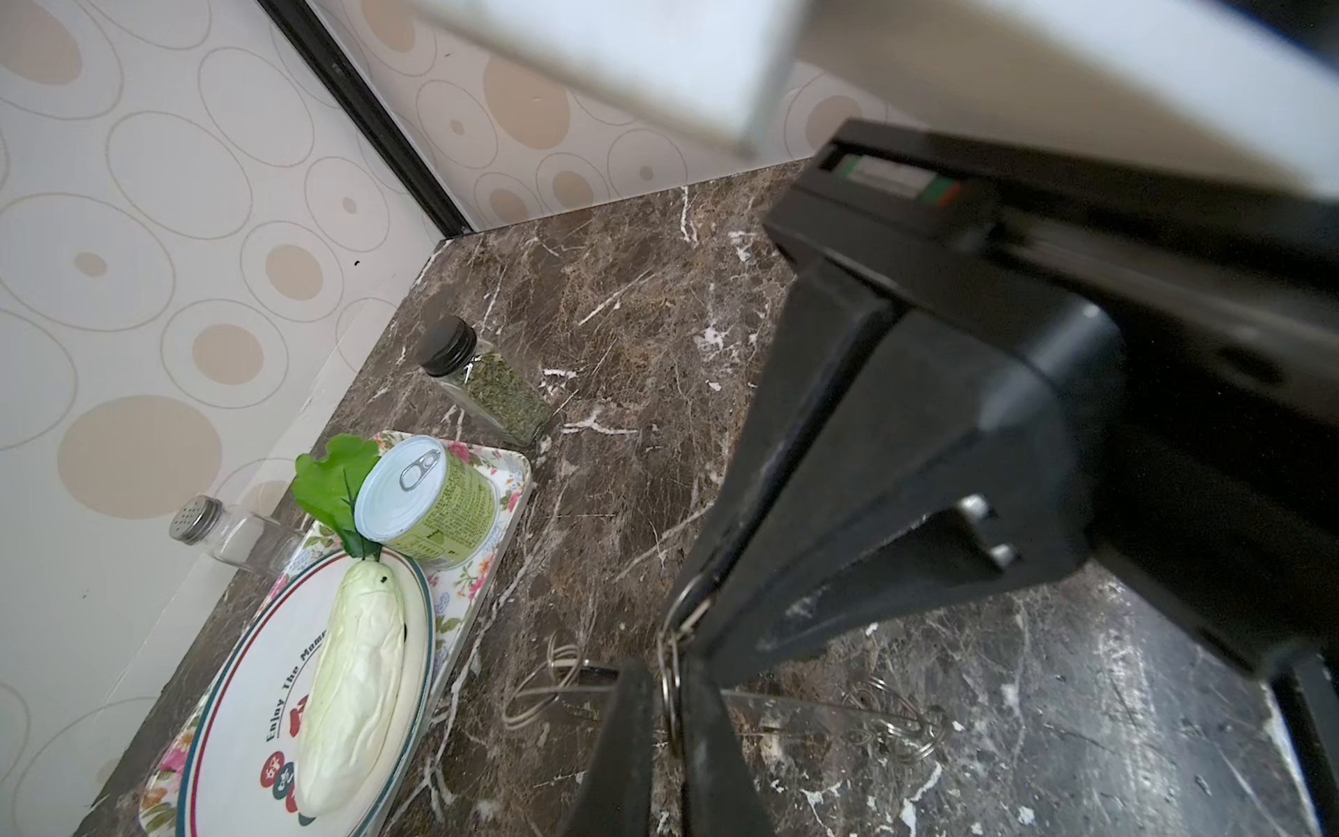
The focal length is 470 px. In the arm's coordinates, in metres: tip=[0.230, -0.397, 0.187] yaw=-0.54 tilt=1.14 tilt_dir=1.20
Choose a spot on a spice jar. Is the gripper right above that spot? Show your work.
Spice jar: at (462, 361)
Spot straight below the gripper: (795, 743)
Error right in the picture ~ -0.178 m
Error up in the picture ~ 0.208 m
Picture right, in the arm's axes = (cos(yaw), sin(yaw)) = (cos(-0.54), sin(-0.54)) = (0.858, -0.514)
Picture up, in the arm's axes = (-sin(yaw), cos(yaw)) = (0.514, 0.858)
Move = error right * picture right + error up * picture up = -0.178 * (0.858, -0.514) + 0.208 * (0.514, 0.858) = (-0.046, 0.270) m
New position = tip + move = (0.230, -0.397) + (-0.046, 0.270) = (0.184, -0.127) m
Length of the move = sqrt((-0.046)**2 + 0.270**2) = 0.274 m
Lined up (within 0.02 m)? 0.274 >= 0.02, so no
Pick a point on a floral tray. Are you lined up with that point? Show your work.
Floral tray: at (457, 585)
Spot straight below the gripper: (795, 743)
Error right in the picture ~ -0.226 m
Error up in the picture ~ 0.097 m
Picture right, in the arm's axes = (cos(yaw), sin(yaw)) = (cos(-0.54), sin(-0.54)) = (0.858, -0.514)
Picture up, in the arm's axes = (-sin(yaw), cos(yaw)) = (0.514, 0.858)
Move = error right * picture right + error up * picture up = -0.226 * (0.858, -0.514) + 0.097 * (0.514, 0.858) = (-0.144, 0.199) m
New position = tip + move = (0.230, -0.397) + (-0.144, 0.199) = (0.086, -0.198) m
Length of the move = sqrt((-0.144)**2 + 0.199**2) = 0.246 m
Lined up (within 0.02 m)? 0.246 >= 0.02, so no
